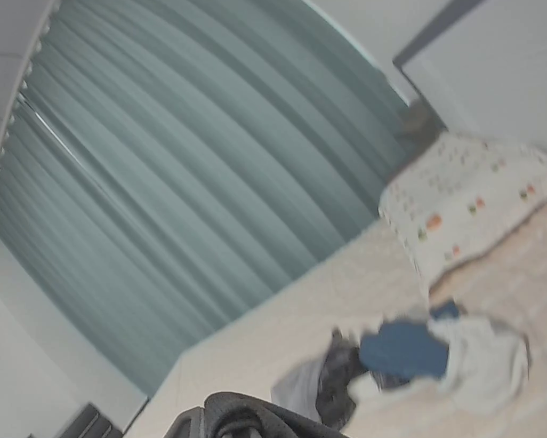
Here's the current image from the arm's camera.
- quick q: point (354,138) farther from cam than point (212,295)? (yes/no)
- no
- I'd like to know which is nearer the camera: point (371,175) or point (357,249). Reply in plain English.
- Point (357,249) is nearer the lens.
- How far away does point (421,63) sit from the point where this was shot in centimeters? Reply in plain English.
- Close to 87 centimeters.
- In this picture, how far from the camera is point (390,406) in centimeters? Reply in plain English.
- Somewhere near 44 centimeters.
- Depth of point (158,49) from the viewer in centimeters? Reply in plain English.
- Maybe 145 centimeters.
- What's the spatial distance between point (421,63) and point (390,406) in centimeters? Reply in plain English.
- Straight line: 101 centimeters.
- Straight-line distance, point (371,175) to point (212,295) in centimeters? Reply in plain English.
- Estimated: 126 centimeters.
